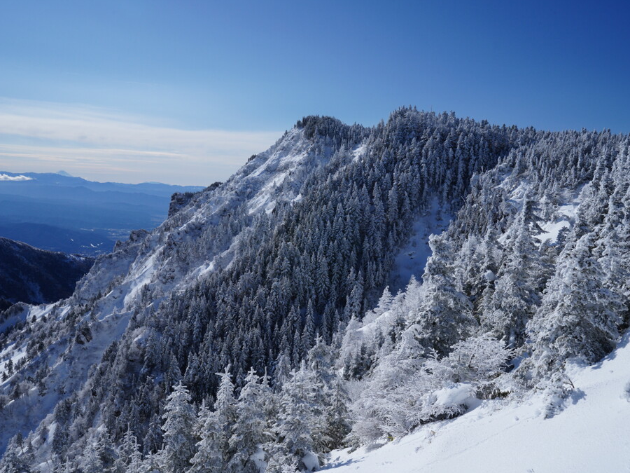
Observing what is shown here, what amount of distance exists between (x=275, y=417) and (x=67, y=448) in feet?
222

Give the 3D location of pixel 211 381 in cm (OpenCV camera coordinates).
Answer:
(-2229, 3125, 7383)

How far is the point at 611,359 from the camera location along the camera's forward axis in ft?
53.2

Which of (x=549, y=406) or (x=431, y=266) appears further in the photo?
(x=431, y=266)

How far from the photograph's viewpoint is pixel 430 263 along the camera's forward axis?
1075 inches

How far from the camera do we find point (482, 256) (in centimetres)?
4625

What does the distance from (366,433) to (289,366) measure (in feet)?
145

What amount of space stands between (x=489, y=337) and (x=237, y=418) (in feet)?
60.3

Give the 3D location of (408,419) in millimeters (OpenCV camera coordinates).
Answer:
(5542, 10890, 20654)

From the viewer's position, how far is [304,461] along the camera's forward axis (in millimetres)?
22760

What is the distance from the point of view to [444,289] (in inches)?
1048

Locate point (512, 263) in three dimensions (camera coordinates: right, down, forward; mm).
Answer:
(16531, 2252, 29288)

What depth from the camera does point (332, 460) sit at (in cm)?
2392

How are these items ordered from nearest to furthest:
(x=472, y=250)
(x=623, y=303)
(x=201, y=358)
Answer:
(x=623, y=303) → (x=472, y=250) → (x=201, y=358)

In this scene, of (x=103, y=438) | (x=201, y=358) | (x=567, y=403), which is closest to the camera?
(x=567, y=403)

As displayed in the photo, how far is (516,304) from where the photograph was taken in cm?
2723

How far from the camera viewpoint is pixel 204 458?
2378 centimetres

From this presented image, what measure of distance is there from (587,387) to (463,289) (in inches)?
1031

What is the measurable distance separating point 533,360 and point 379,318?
36.6 m

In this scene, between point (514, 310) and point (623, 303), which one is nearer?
point (623, 303)

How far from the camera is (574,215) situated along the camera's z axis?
73.8m

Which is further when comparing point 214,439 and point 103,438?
point 103,438

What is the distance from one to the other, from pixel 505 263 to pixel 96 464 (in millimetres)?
40776
